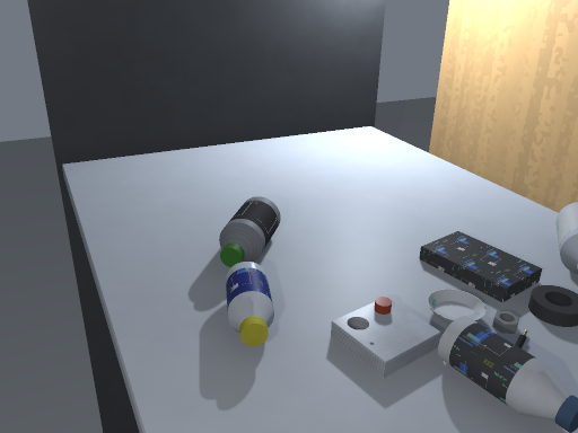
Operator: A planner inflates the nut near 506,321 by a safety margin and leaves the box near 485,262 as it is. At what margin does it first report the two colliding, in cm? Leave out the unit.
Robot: 3.7
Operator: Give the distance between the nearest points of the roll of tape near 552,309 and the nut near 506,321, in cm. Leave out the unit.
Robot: 3.7
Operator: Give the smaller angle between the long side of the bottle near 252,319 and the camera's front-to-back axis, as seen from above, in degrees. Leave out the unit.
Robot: 9
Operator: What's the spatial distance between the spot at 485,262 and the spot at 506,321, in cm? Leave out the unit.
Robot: 12.5
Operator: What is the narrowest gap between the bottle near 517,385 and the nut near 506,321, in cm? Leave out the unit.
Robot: 5.8
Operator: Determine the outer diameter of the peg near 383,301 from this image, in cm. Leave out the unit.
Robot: 1.9
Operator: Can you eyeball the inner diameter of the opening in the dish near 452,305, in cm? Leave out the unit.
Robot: 6.7
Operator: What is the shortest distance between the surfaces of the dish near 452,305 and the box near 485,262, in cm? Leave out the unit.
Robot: 3.6
